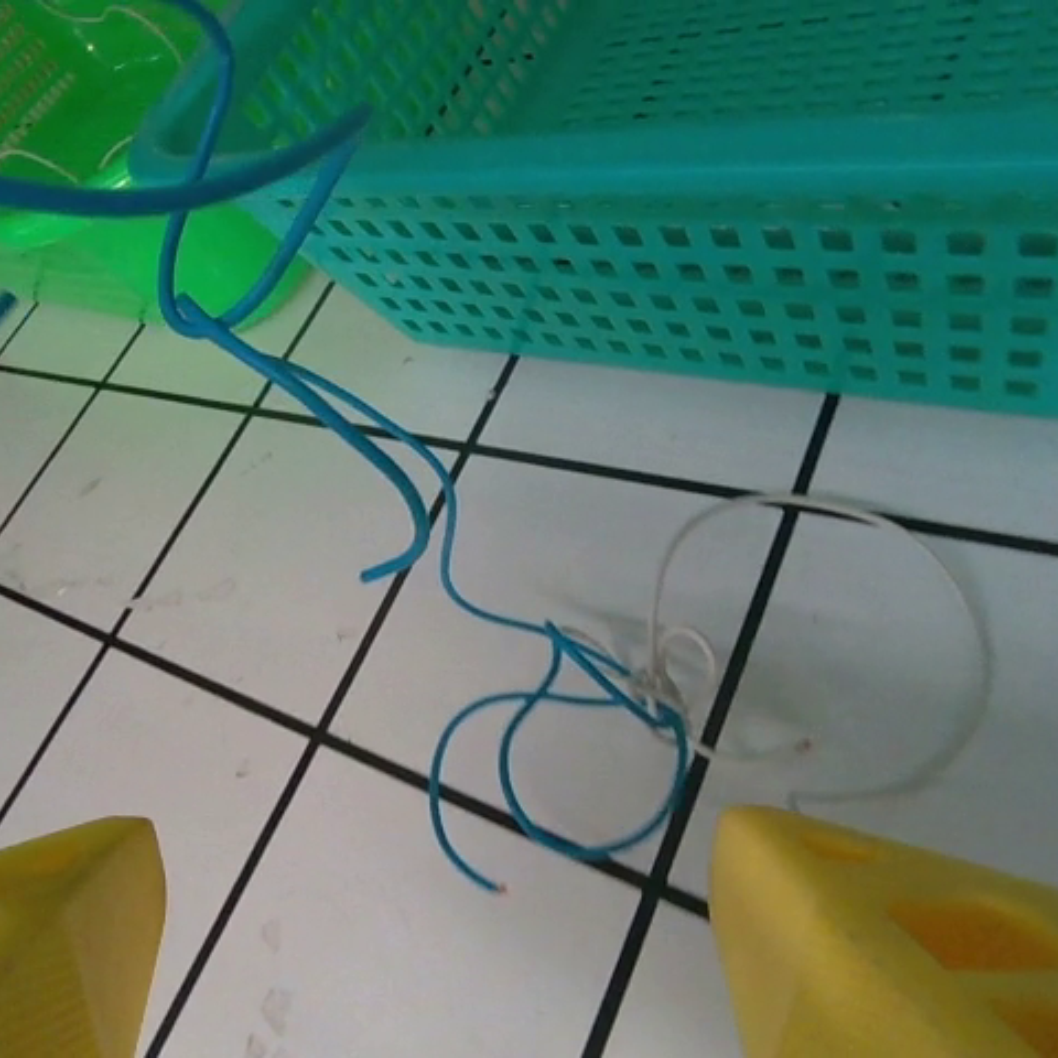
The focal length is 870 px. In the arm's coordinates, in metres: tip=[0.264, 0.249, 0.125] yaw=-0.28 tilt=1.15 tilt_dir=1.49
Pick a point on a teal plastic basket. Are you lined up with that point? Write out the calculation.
Teal plastic basket: pixel (765, 223)
Going straight down, the gripper lands at: (663, 1012)
Error right in the image: about 0.059 m
Error up in the image: about 0.117 m
Image right, in the arm's axes = (cos(yaw), sin(yaw)) = (cos(-0.28), sin(-0.28)) = (0.961, -0.276)
Image up, in the arm's axes = (-sin(yaw), cos(yaw)) = (0.276, 0.961)
Move = error right * image right + error up * image up = 0.059 * (0.961, -0.276) + 0.117 * (0.276, 0.961) = (0.089, 0.096) m
Target = tip + move = (0.264, 0.249) + (0.089, 0.096) = (0.353, 0.345) m
Length of the move = sqrt(0.089^2 + 0.096^2) = 0.131 m
Lined up (within 0.02 m)? 0.131 >= 0.02, so no
